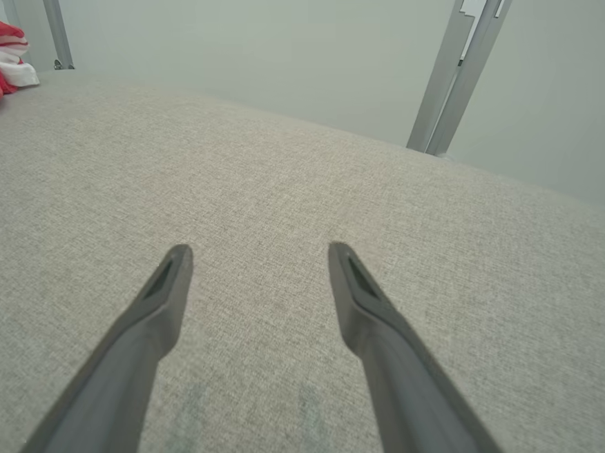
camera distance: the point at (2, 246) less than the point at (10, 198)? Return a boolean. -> True
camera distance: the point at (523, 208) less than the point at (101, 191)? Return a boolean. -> False
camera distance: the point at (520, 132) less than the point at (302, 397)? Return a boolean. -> False
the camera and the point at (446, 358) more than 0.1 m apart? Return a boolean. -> True
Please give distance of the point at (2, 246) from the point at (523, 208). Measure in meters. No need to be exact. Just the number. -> 0.38
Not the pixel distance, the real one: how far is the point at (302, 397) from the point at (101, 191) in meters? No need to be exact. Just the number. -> 0.20
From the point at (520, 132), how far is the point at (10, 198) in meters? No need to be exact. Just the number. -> 0.71
